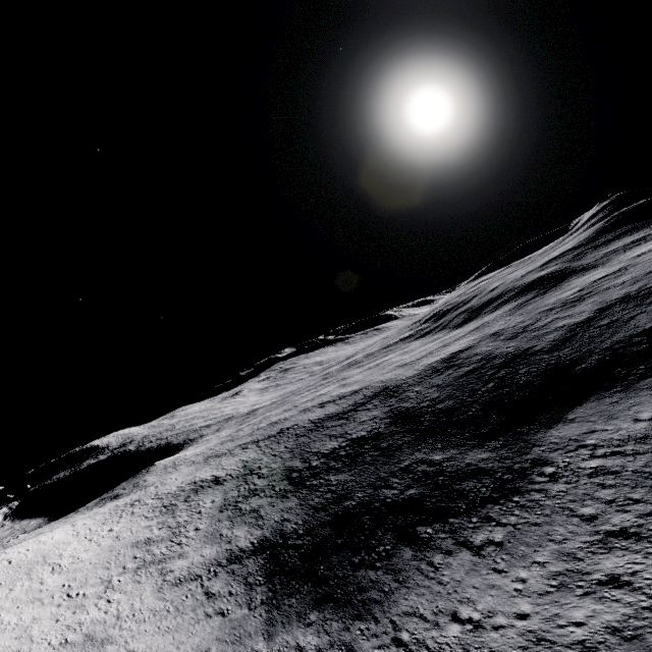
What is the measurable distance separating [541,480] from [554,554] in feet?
27.3

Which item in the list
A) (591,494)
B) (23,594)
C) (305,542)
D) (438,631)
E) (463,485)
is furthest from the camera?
(23,594)

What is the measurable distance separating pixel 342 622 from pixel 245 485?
37.6 m

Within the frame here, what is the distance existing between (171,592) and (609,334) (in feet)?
210

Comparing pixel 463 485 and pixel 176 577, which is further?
pixel 176 577

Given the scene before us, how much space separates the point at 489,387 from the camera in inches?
1996

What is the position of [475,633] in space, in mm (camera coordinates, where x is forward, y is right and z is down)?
(20641, 9450, 19447)

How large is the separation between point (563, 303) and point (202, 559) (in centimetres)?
7821

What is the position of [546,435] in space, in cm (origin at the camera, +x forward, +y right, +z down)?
(3478, 2353, 1168)

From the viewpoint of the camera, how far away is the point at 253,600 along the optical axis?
3438 centimetres

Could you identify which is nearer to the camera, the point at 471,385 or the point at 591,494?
the point at 591,494

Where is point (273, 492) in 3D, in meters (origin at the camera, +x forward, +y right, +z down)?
(54.06, -8.70, 27.62)

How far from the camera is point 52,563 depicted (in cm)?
4916

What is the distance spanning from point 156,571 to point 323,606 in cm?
2651

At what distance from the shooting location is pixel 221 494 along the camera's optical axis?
199ft

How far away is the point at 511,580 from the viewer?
22484 mm

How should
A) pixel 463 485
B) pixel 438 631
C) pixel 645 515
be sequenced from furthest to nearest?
pixel 463 485 > pixel 438 631 > pixel 645 515

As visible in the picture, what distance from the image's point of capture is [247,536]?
148 ft

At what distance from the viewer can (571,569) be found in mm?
20609

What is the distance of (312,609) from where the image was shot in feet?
100

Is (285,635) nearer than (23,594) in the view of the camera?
Yes

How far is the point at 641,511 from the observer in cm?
2119

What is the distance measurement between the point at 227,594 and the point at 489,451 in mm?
33515
